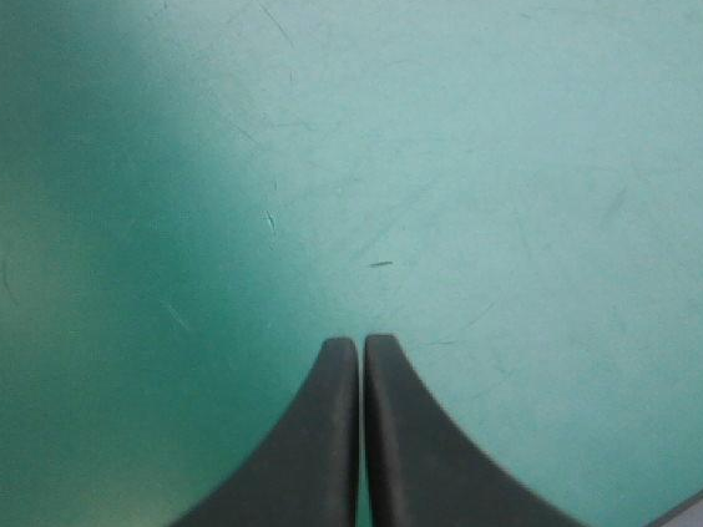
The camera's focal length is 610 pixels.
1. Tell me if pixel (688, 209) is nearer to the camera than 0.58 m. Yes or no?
yes
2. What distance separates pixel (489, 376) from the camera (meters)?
about 0.24 m
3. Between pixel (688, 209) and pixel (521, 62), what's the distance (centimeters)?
about 9 cm
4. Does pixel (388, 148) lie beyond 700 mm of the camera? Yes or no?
no
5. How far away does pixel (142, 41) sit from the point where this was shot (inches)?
about 12 in
